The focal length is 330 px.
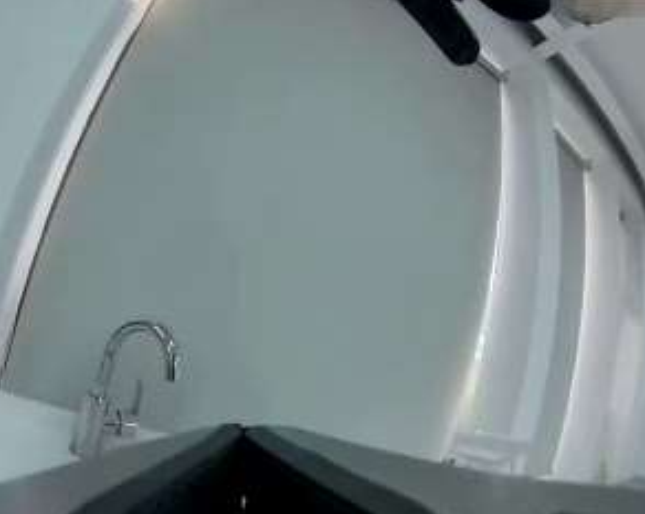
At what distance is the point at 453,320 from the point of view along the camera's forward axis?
1.27m

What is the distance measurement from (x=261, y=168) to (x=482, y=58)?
1550 mm

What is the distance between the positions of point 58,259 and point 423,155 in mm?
1235

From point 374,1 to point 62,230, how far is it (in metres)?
1.50

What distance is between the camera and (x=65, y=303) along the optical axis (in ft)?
1.94

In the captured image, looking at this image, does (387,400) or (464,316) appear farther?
(464,316)

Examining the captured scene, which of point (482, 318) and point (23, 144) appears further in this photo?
point (482, 318)

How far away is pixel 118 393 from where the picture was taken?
62.9cm

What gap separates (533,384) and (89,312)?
1573 mm

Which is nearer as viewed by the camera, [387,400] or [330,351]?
[330,351]

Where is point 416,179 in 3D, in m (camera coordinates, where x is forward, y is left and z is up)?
(1.217, -0.345, 0.278)

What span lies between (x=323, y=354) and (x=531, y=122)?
1.55 metres

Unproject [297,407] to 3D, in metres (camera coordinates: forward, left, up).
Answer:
(0.877, 0.059, -0.417)

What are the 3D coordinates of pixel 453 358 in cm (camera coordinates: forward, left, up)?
(125.6, -51.3, -38.1)

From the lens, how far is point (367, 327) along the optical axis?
3.384 feet

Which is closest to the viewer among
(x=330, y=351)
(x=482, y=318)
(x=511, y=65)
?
(x=330, y=351)

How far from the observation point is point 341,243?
1.00 metres

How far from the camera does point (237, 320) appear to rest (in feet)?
2.64

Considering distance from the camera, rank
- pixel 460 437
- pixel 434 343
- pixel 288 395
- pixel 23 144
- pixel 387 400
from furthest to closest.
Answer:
pixel 434 343
pixel 387 400
pixel 288 395
pixel 23 144
pixel 460 437

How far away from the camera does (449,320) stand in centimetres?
125.2

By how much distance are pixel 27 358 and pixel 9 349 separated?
47 millimetres

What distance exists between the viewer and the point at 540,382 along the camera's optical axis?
1282mm

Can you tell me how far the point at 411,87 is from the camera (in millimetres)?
1288
